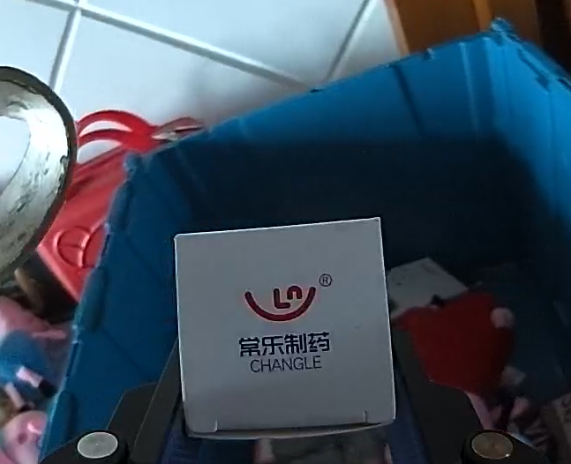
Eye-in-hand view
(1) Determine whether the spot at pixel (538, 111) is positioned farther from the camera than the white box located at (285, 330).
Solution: yes
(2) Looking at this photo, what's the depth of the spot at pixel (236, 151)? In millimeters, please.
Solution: 549 mm
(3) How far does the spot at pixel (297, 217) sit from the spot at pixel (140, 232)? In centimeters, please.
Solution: 18 cm
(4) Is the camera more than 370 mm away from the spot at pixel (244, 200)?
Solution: yes
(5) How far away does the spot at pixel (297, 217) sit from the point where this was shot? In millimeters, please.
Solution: 590 mm
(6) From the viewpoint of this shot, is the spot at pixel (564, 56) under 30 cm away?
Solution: no
